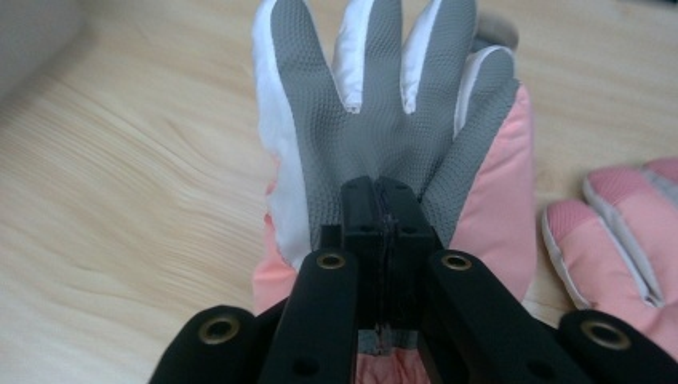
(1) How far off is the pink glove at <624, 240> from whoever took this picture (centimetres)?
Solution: 15.1 cm.
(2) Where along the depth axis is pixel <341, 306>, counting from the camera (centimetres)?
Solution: 6.0 cm.
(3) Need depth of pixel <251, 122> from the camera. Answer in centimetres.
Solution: 22.4 cm.
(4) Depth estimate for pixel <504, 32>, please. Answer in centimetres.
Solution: 25.6 cm.
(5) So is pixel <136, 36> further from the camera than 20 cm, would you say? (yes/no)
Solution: Yes.
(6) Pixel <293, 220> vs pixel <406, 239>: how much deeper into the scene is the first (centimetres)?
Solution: 4.5 cm.
